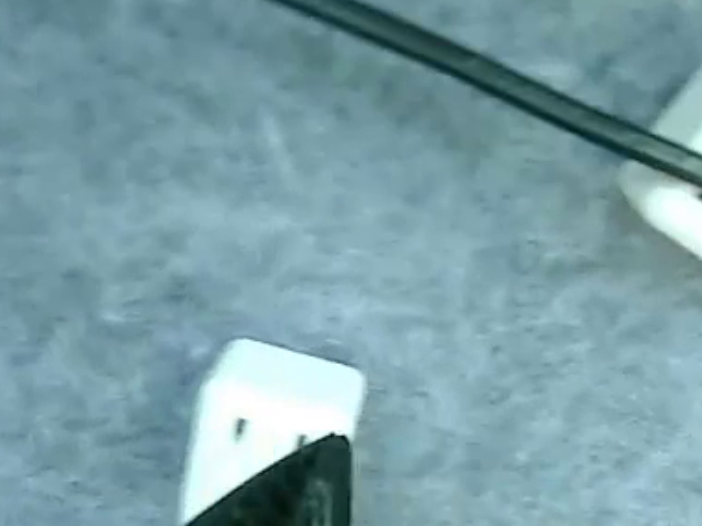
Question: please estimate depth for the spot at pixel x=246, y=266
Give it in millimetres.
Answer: about 165 mm

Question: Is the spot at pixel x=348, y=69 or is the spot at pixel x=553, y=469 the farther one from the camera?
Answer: the spot at pixel x=553, y=469

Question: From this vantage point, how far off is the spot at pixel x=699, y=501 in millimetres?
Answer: about 189 mm

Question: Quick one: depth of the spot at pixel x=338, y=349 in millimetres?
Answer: about 173 mm

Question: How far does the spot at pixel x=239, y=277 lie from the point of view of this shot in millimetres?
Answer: about 166 mm

